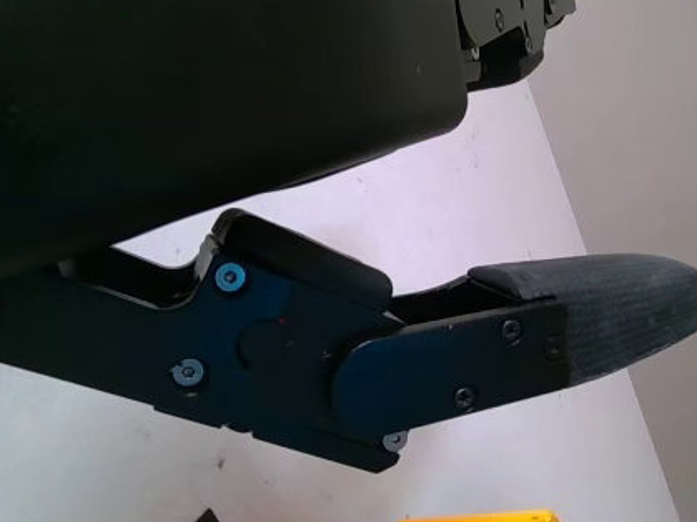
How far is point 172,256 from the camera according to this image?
19.3cm

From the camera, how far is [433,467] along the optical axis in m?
0.284

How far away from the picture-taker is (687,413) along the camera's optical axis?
0.572 meters

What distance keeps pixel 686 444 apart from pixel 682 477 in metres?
0.045

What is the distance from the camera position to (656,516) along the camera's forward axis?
57.5cm

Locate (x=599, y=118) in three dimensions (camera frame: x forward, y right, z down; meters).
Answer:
(0.474, 0.188, -0.107)

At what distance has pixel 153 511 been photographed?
17.1 centimetres

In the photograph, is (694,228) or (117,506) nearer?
(117,506)

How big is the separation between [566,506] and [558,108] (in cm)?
28.5

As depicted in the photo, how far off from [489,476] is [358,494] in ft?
0.371

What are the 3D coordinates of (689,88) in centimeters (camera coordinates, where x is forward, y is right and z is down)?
(43.8, 24.0, -12.2)

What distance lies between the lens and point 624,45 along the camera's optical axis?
44.3 centimetres

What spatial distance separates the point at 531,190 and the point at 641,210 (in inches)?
4.53

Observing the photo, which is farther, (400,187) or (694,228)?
(694,228)

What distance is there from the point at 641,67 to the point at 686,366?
270 mm

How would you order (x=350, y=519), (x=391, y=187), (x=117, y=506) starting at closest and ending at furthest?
(x=117, y=506) → (x=350, y=519) → (x=391, y=187)

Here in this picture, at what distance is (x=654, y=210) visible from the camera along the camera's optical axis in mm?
490

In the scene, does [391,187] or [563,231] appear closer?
[391,187]

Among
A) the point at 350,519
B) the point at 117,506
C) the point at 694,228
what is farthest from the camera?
the point at 694,228

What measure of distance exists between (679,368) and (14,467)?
549 mm

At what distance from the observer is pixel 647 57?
0.440 m

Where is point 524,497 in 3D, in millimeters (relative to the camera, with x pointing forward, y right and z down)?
(355, 99, 133)

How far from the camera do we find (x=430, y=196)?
0.318 meters
